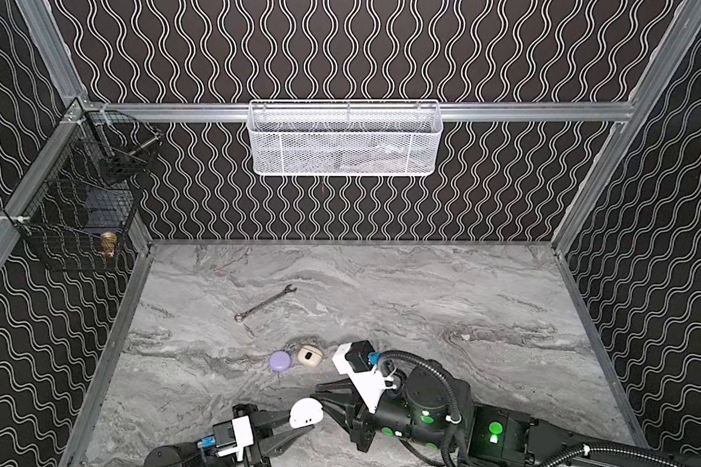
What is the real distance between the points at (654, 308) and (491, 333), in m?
0.32
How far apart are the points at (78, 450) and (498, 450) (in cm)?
84.0
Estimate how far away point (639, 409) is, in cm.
94.4
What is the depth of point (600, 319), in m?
1.09
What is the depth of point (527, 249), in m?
1.22
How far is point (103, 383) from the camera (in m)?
1.00
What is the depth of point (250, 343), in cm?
103.0
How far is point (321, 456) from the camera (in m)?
0.86
